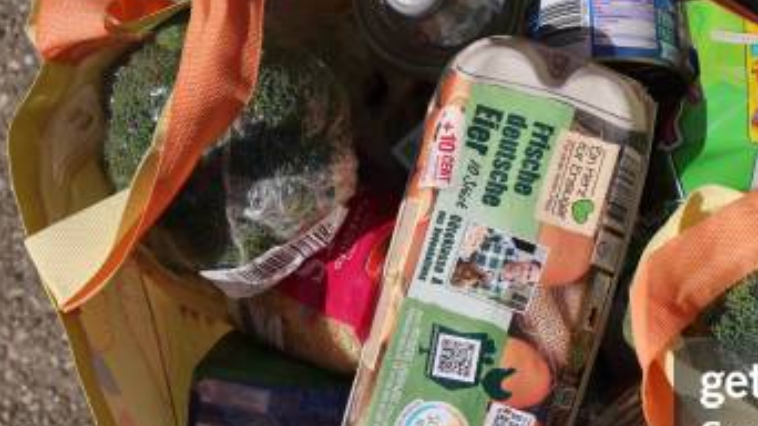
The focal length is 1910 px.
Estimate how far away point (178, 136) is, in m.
0.863
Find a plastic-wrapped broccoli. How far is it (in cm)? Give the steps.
Position in the image: (244, 167)
Opposite edges: (118, 65), (329, 236)
Size in the image = √((329 - 118)² + (236 - 65)²) = 272 px
True size ≈ 13.2 cm
Distance from the camera = focal length × true size / size in the image = 1910 × 13.2 / 272 = 92.7 cm
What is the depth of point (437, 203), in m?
0.923
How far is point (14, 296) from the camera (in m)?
1.132
